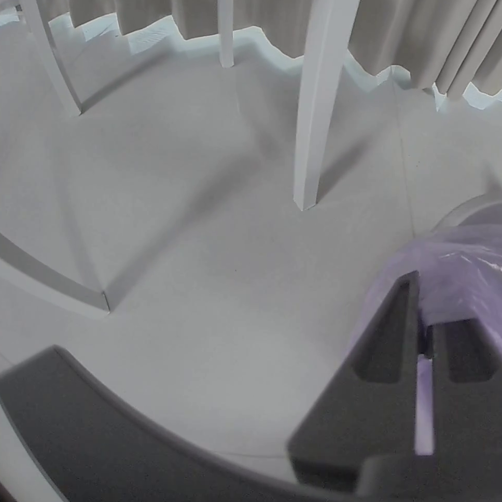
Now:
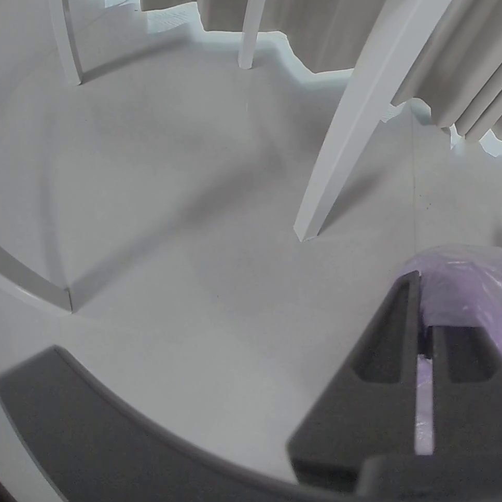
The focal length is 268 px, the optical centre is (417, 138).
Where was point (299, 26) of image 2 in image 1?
[271, 18]
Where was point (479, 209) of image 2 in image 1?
[468, 161]
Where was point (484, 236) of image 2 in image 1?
[477, 187]
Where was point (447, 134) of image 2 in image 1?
[429, 94]
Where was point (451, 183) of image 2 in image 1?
[438, 140]
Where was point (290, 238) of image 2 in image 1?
[292, 209]
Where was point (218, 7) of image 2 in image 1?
[192, 16]
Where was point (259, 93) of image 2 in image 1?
[245, 87]
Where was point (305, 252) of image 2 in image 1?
[306, 220]
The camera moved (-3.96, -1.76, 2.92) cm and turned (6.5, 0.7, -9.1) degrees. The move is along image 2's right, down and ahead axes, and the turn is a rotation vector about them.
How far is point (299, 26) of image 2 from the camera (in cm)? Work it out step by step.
Match in image 1: (271, 18)
Lens distortion: too large to triangulate
Depth ≈ 52.3 cm
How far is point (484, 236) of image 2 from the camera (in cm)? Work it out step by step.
Match in image 1: (477, 187)
Lens distortion: too large to triangulate
Depth ≈ 51.1 cm
